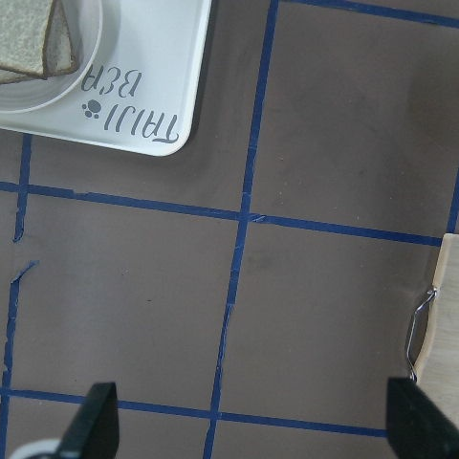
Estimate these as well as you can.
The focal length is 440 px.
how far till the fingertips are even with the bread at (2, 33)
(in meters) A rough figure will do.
0.29m
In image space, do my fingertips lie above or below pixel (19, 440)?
above
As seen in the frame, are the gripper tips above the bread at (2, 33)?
no
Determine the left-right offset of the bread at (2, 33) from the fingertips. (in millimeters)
left 223mm
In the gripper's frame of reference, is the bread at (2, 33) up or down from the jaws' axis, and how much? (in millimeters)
up 224mm
